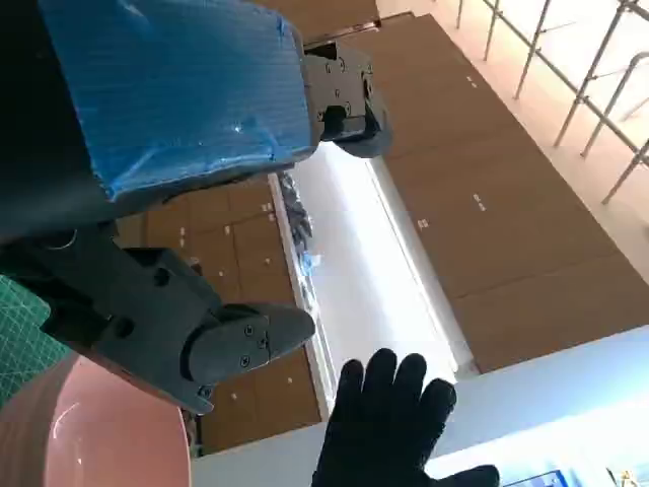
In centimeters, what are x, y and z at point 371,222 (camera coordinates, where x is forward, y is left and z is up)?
(244.7, -29.7, 14.4)

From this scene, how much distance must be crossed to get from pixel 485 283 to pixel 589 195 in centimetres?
135.5

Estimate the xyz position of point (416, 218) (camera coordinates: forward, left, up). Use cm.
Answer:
(211.5, -49.4, 14.6)

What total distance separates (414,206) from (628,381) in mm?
1351

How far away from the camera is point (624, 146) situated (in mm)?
2689

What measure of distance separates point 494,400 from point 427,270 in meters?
1.071

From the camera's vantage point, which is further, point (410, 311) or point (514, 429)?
point (410, 311)

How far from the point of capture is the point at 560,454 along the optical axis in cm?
95.1

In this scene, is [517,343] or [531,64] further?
[531,64]

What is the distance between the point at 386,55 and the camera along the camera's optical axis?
2887 millimetres

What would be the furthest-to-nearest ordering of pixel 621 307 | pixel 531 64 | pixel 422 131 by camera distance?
pixel 531 64, pixel 422 131, pixel 621 307

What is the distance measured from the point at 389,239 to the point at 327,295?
0.499 metres

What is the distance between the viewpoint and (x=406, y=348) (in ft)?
6.540

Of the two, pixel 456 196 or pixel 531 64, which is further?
pixel 531 64

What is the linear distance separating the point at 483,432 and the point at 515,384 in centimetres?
15.0

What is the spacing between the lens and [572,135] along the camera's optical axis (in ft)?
9.450

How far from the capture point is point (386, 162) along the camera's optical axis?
235.7 cm

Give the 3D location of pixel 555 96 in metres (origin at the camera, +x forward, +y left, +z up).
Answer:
(3.114, -1.834, 1.180)

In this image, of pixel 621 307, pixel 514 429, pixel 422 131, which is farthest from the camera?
pixel 422 131

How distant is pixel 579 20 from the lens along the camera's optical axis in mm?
3062

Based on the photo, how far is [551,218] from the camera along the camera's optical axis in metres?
1.942

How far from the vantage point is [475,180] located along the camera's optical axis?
7.077 ft

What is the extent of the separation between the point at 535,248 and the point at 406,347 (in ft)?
2.579
